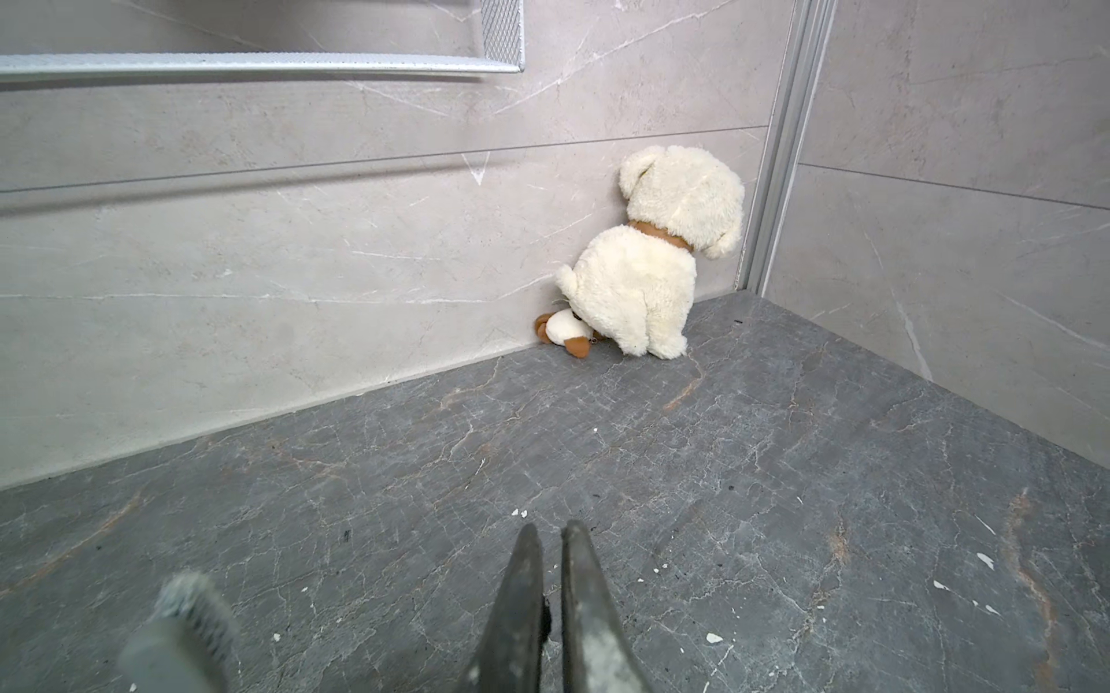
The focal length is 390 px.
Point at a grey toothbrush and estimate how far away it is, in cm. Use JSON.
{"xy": [175, 655], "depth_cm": 7.5}
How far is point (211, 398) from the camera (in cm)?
41.3
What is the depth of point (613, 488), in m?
0.327
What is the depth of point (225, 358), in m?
0.402
